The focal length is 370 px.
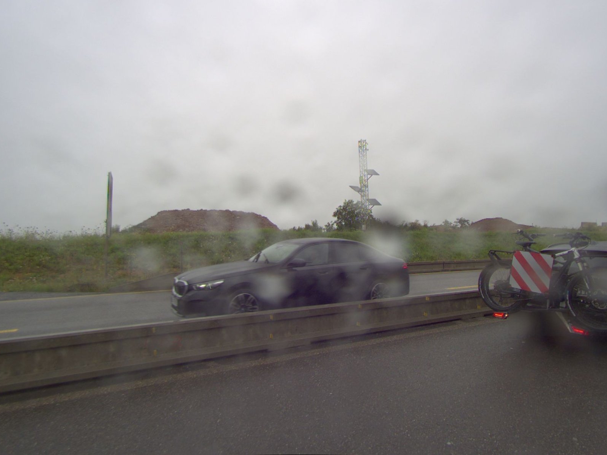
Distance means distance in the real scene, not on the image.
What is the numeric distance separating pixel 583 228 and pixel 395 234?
2946 centimetres

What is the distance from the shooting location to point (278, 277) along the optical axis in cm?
658

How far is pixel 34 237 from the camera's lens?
19.9m

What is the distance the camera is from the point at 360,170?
41.1 meters

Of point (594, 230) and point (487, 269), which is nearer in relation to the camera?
point (487, 269)

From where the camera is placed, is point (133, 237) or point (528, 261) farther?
point (133, 237)

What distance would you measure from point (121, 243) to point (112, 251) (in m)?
0.81

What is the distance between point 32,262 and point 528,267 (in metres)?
18.5

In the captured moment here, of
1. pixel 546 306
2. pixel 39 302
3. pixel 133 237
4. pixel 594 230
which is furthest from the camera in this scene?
pixel 594 230

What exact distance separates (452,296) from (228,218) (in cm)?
2987

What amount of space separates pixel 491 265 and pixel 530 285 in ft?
1.65

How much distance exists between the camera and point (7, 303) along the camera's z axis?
8.36m

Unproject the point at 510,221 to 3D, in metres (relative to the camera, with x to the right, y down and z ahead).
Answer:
(2.72, -0.08, 4.93)

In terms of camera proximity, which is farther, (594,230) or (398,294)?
(594,230)

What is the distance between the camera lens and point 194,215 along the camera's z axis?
32284mm

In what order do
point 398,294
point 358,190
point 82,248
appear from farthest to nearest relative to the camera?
point 358,190, point 82,248, point 398,294

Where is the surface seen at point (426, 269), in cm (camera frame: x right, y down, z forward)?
(169, 56, 514)

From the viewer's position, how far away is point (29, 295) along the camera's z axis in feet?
31.0

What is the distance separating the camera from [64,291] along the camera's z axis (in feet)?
34.0

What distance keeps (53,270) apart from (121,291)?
7.49 metres

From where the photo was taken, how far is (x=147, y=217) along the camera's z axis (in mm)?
31080

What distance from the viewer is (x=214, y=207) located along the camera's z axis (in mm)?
35123

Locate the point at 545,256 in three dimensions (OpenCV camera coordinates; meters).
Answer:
(2.97, 0.35, 4.61)
